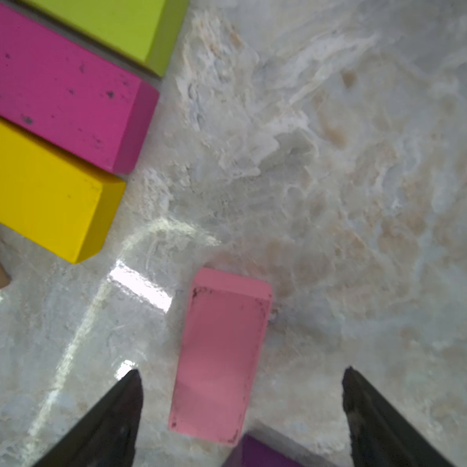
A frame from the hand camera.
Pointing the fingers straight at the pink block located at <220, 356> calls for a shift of 0.4 in left and 0.3 in up.
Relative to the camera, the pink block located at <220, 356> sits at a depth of 3.8 in.
